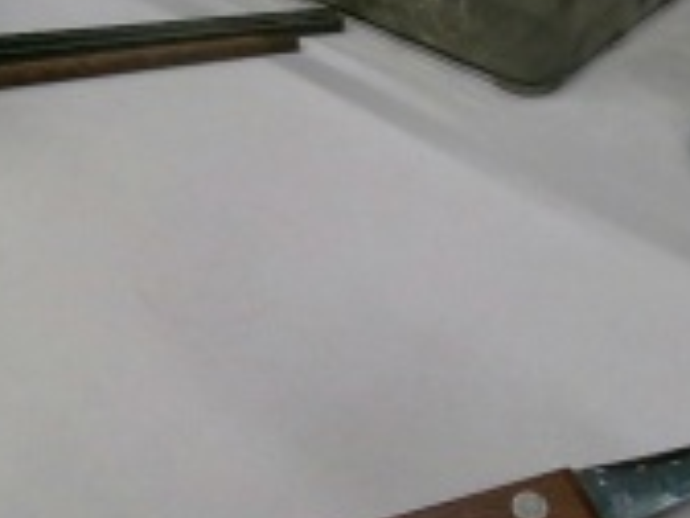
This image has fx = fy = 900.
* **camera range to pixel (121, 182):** 8.8in
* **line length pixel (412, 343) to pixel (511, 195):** 2.0in
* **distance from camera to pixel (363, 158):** 8.9in
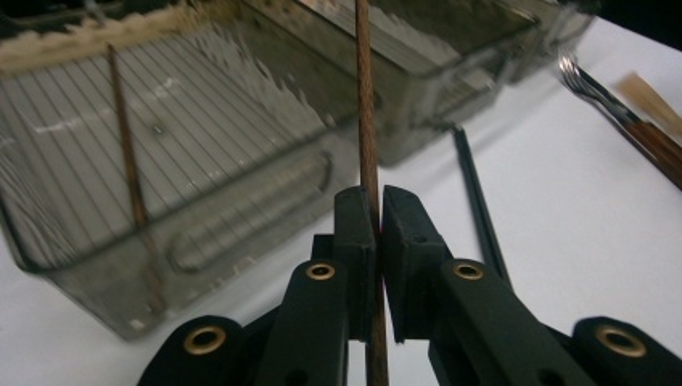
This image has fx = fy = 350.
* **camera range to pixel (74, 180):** 8.4in
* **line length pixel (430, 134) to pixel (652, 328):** 7.1in
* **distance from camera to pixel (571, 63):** 14.8in
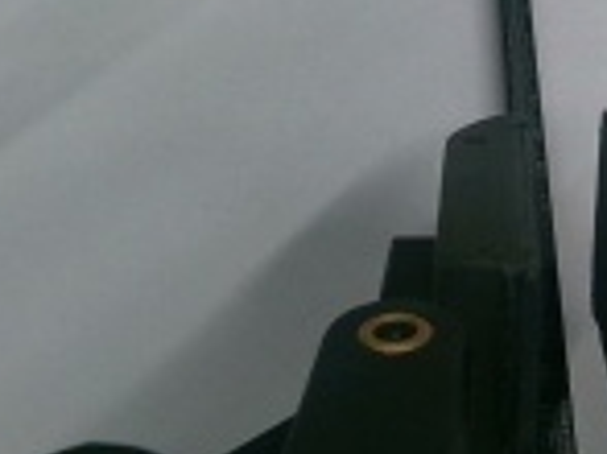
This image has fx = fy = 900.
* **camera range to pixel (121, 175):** 5.0in
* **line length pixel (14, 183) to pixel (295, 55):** 1.6in
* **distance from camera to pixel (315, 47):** 5.2in
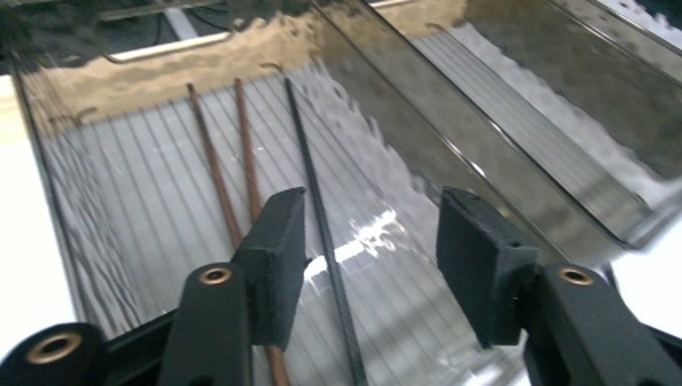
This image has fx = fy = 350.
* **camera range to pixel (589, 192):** 10.3in
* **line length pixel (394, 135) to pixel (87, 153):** 7.4in
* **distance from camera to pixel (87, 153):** 8.5in
